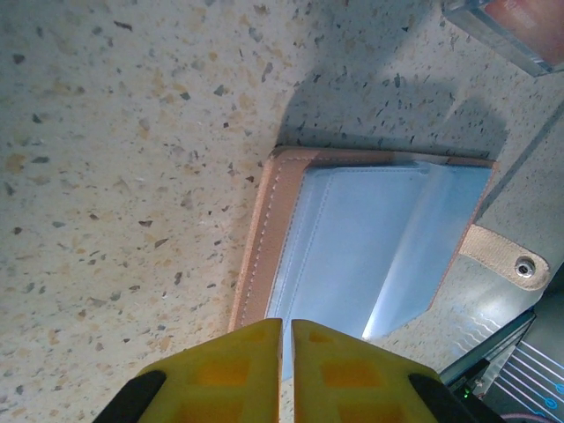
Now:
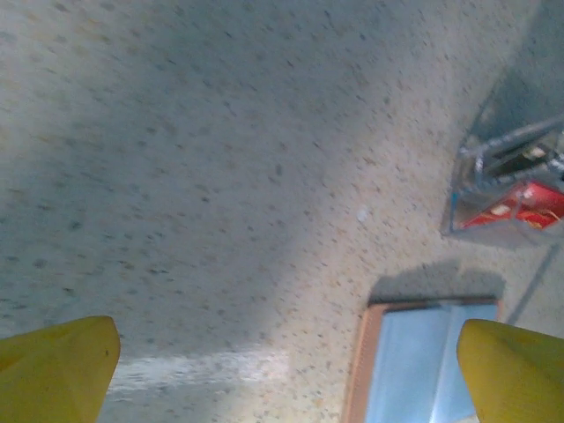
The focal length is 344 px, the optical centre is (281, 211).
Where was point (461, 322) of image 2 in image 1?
[439, 191]
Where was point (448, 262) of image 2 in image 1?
[442, 81]
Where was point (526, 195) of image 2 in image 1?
out of view
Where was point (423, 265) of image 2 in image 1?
[396, 80]
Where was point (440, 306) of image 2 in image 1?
[412, 163]
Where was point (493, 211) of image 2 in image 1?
out of view
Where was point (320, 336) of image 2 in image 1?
[148, 220]
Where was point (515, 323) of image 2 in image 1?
[499, 194]
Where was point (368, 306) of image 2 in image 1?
[273, 156]
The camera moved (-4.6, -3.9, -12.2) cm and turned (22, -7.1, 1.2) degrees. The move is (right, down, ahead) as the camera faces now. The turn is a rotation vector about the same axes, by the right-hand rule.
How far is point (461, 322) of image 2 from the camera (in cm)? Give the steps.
Match in image 1: (439, 191)
Lens distortion: small
Without the rotation = (439, 191) rotated by (-22, 7.1, -1.2) degrees = (506, 327)
Parallax in x = 506 − 461 = 45 px
Pixels from centre = 506 − 281 = 225 px
Depth = (focal length × move right − pixels from centre × move ahead) ÷ parallax = (344 × (-4.6) − 225 × (-12.2)) ÷ 45 = (-1582.4 − (-2745)) ÷ 45 = 1162.6 ÷ 45 = 25.8 cm
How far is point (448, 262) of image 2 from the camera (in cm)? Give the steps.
Match in image 1: (442, 81)
Lens distortion: small
Without the rotation = (442, 81) rotated by (-22, 7.1, -1.2) degrees = (483, 212)
Parallax in y = 212 − 262 = -50 px
Pixels from centre = 212 − 211 = 1 px
Depth = (focal length × move down − pixels from centre × move ahead) ÷ parallax = (344 × (-3.9) − 1 × (-12.2)) ÷ (-50) = (-1341.6 − (-12.2)) ÷ (-50) = -1329.4 ÷ (-50) = 26.6 cm
